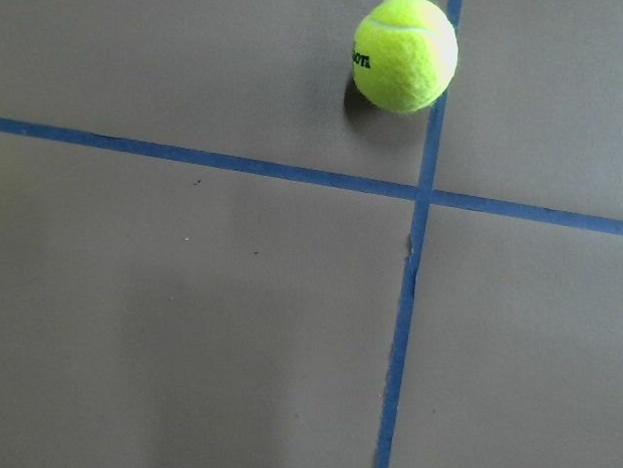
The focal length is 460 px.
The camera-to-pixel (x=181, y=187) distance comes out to 0.331m.
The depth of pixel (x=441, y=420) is 0.320m.
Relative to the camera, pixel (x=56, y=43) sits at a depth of 0.337m.
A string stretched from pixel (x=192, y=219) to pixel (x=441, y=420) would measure 0.224m.
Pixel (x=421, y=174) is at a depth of 0.328m.
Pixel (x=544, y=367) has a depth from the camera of 0.321m.
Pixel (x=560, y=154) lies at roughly 0.327m from the camera.
